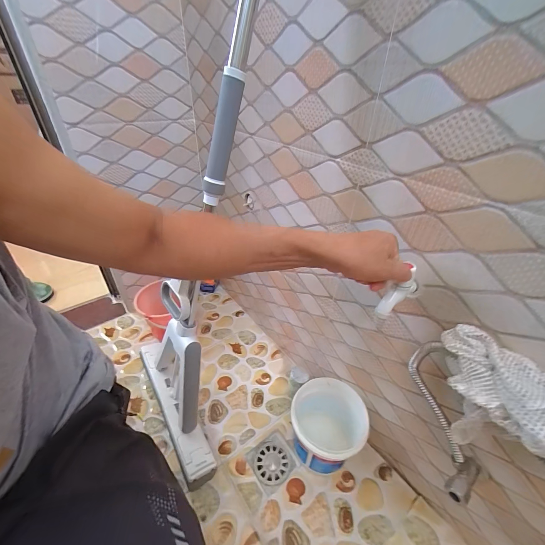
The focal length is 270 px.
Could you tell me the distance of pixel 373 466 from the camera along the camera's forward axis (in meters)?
0.60

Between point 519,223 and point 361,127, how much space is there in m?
0.24

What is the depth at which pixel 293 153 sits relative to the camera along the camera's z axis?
511 mm

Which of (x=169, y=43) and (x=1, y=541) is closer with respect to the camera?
(x=1, y=541)

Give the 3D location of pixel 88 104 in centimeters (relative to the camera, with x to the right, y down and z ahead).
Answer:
(-43.7, -39.9, 63.2)

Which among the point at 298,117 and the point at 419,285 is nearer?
the point at 419,285

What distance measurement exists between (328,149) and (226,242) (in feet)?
0.82

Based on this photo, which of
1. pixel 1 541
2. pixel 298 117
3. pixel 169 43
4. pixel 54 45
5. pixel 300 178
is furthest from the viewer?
pixel 169 43

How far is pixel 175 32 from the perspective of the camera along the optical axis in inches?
26.89

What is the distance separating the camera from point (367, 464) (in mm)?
600

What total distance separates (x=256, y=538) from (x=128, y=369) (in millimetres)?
520

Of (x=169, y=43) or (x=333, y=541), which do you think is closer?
(x=333, y=541)

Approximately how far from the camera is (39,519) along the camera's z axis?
0.902 feet

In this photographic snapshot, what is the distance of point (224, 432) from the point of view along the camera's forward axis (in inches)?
25.37

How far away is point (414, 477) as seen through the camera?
55.7cm

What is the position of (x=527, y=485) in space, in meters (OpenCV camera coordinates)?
(0.362, 0.302, 0.378)

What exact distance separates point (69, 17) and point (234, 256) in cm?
67.4

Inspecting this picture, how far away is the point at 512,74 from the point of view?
0.26 m

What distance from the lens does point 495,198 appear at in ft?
0.97

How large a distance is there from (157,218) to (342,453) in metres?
0.51

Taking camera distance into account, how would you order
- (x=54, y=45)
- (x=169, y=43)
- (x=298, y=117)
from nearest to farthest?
(x=298, y=117) → (x=54, y=45) → (x=169, y=43)

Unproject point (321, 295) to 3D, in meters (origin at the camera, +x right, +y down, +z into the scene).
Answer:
(0.110, 0.052, 0.593)

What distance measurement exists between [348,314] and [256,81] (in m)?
0.51
